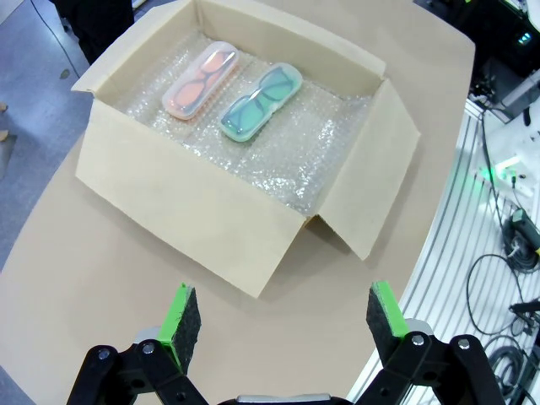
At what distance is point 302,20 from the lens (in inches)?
17.76

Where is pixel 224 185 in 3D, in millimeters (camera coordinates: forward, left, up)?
(354, 52, 26)

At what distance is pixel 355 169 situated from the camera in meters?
0.369

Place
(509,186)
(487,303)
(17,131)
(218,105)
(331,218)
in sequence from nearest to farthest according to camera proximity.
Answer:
(331,218) → (218,105) → (487,303) → (509,186) → (17,131)

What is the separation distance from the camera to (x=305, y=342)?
401mm

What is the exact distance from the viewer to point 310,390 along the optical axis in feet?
1.256

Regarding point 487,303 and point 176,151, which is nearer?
point 176,151

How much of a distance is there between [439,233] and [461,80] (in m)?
0.355

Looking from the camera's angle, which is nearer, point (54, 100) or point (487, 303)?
point (487, 303)

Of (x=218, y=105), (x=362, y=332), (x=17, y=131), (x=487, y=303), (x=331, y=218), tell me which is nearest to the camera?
(x=331, y=218)

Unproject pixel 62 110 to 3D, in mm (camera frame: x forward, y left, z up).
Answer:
(1494, 1253, 583)

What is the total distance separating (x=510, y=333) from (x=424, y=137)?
564mm

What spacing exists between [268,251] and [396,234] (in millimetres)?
218

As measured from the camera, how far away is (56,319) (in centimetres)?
37.6

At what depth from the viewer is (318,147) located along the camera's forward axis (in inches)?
18.33

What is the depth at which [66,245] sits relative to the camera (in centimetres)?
40.8

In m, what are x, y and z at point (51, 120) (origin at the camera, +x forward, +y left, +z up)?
(1.474, 1.329, 0.528)

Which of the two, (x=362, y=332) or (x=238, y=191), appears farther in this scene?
(x=362, y=332)

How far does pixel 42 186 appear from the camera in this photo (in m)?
1.365

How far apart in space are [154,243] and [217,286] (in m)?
0.110

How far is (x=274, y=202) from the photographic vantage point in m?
0.346

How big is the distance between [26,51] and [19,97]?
1.631 ft

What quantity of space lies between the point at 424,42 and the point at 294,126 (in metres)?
0.423
